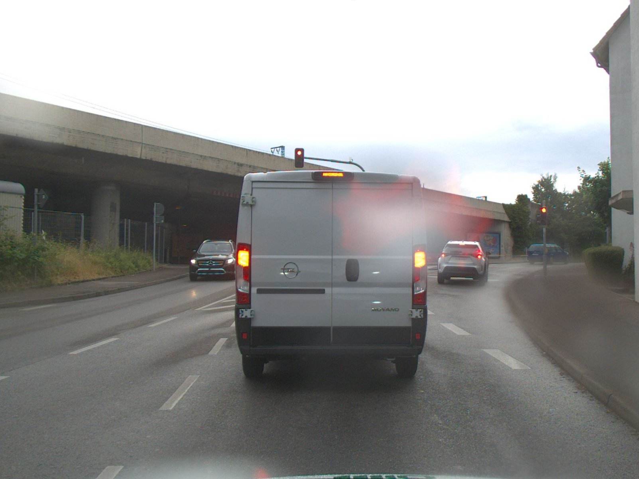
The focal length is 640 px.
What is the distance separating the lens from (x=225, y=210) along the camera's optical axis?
5420cm

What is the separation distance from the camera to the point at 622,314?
12.2m

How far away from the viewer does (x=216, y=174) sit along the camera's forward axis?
133 ft

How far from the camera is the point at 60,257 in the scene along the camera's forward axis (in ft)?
75.7

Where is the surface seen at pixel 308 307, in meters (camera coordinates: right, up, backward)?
(-0.11, -0.66, -6.64)

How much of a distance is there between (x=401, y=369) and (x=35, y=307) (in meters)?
12.3

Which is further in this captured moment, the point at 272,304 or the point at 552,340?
the point at 552,340

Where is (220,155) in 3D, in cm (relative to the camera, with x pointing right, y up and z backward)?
(-598, 488, -3934)

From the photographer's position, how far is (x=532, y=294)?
17.3 meters

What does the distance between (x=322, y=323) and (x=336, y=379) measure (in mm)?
566

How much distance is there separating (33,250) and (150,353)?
1549 centimetres

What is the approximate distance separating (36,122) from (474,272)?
21.2 metres

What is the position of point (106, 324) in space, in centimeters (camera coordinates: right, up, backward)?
(-397, -152, -1228)

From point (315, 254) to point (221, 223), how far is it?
205ft

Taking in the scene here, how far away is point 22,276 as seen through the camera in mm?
19589

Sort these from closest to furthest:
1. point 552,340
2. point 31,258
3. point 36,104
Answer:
point 552,340
point 31,258
point 36,104

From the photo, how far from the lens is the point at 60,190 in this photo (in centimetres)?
4324

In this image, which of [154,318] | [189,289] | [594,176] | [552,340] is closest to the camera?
[552,340]

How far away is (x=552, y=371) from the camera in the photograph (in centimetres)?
768

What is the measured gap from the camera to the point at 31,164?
109ft

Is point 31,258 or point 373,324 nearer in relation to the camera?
point 373,324

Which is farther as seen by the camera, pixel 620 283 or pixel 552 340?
pixel 620 283

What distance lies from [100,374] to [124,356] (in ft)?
3.65
